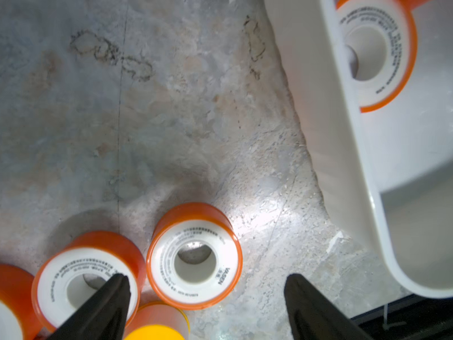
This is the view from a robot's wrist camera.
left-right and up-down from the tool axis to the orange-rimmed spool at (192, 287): 12 mm to the left and 56 mm down
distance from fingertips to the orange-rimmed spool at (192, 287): 67 mm
